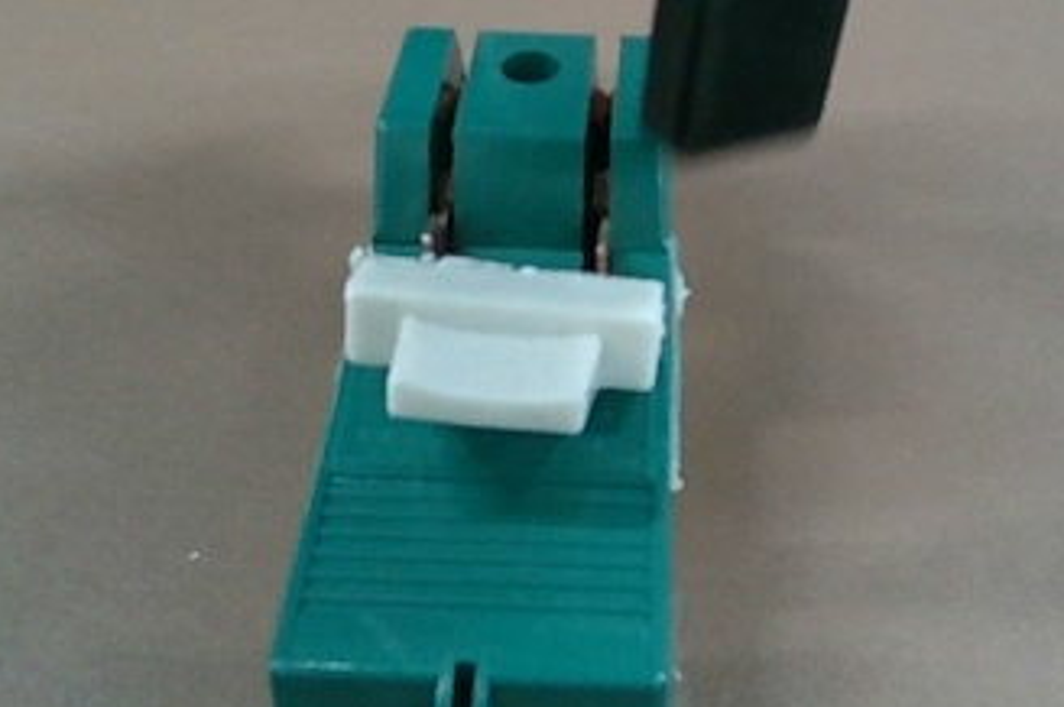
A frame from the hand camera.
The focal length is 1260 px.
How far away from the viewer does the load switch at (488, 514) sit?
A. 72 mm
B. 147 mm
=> B
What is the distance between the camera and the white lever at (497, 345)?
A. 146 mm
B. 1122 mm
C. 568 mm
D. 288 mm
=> A
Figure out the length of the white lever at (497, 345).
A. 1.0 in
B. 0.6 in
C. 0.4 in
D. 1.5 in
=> D
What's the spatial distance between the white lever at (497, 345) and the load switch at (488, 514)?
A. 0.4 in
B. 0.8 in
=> B
